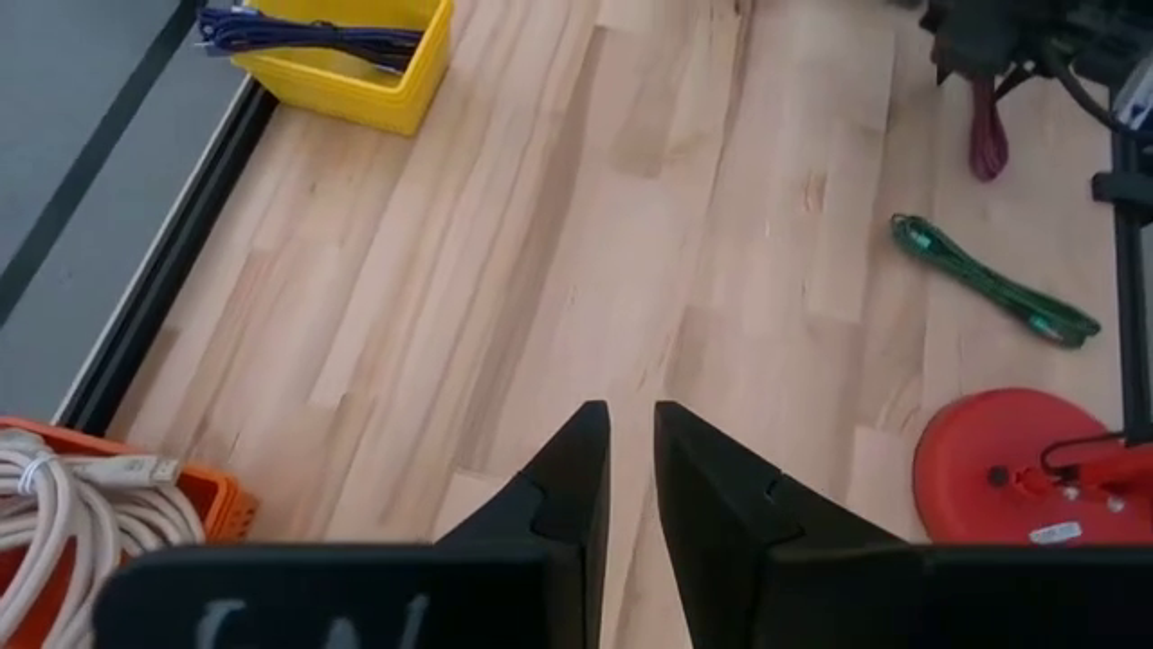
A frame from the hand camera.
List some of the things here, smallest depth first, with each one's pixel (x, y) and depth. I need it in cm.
- white coiled cable: [107, 507]; 30.0 cm
- orange plastic bin: [226, 511]; 34.0 cm
- red round base: [957, 500]; 38.5 cm
- dark blue cable bundle: [227, 31]; 42.5 cm
- yellow plastic bin: [326, 82]; 44.2 cm
- green cable bundle: [1045, 316]; 44.3 cm

